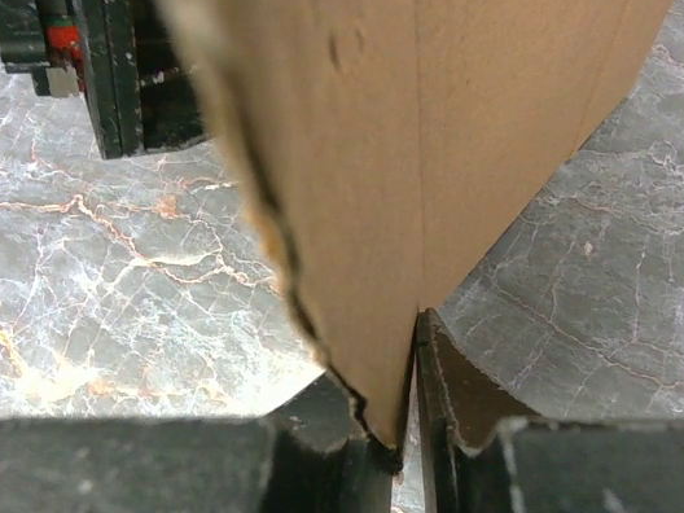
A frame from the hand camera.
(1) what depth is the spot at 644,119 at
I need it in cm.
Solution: 21.8 centimetres.
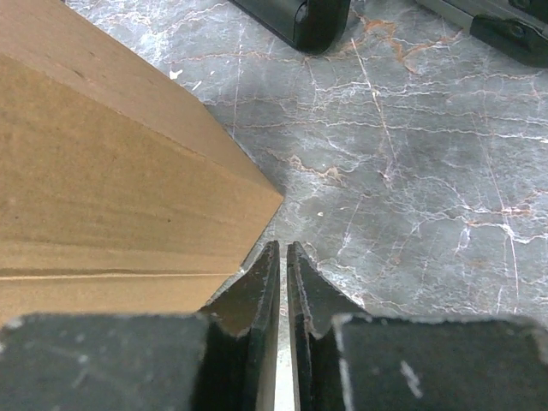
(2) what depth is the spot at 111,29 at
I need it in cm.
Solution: 28.7 centimetres.
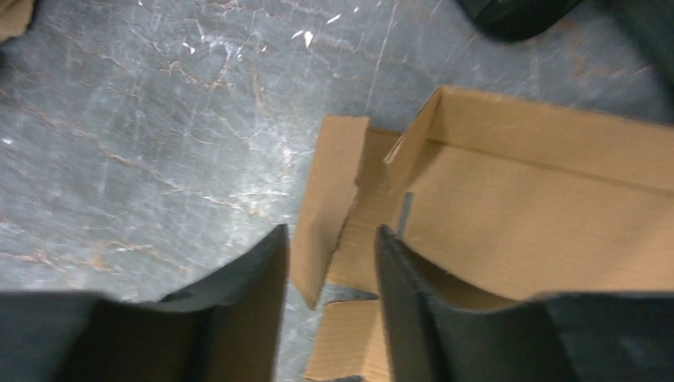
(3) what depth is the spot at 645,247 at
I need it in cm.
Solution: 16.7 centimetres.
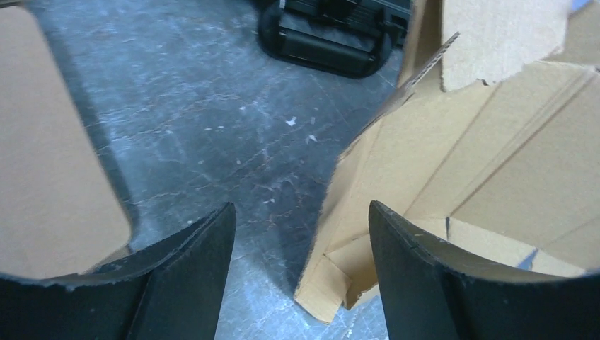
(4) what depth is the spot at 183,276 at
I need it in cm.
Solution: 8.4 centimetres.
